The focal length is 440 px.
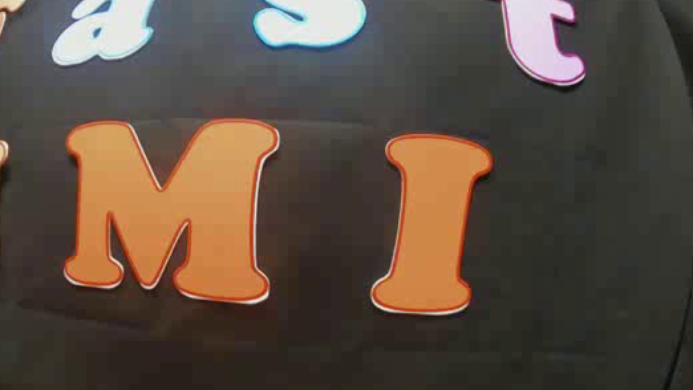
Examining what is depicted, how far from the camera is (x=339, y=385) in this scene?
0.62 m

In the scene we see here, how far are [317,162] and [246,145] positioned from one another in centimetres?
10.4

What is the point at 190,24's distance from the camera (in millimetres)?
622

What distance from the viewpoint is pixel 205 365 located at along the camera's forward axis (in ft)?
1.98

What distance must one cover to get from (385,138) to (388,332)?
1.075 ft

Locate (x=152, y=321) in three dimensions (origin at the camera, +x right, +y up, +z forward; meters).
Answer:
(-0.302, -0.217, 0.588)

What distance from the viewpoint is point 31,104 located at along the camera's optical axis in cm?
59.6

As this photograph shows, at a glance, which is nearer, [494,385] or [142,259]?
[142,259]

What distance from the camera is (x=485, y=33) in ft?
2.07

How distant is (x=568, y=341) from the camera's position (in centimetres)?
63.6

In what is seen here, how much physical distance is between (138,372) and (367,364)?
38.8 centimetres

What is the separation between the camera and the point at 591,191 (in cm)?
63.6

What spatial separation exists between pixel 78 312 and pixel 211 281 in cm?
25.3

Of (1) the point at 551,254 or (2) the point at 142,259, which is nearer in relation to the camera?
(2) the point at 142,259

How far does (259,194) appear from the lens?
591mm

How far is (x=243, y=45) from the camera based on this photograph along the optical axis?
0.62 metres

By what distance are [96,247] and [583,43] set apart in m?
0.91

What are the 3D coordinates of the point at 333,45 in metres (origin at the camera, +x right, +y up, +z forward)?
(-0.011, 0.262, 0.621)

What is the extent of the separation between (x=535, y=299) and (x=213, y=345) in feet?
1.74

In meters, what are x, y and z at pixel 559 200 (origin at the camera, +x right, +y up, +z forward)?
(0.344, 0.006, 0.632)
